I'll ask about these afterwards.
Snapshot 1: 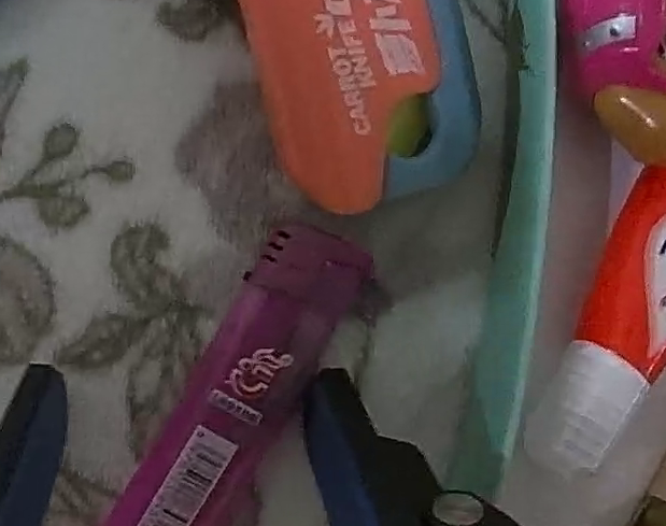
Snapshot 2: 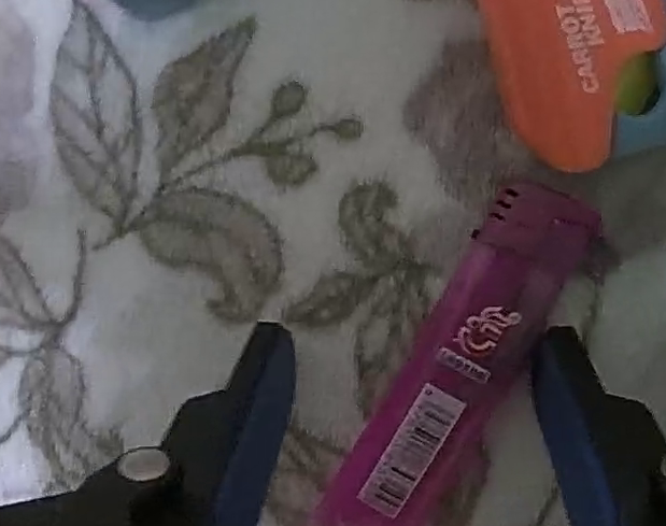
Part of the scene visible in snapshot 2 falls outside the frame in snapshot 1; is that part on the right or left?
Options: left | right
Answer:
left
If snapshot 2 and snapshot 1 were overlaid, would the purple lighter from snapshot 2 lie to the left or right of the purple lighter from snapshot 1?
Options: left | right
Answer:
right
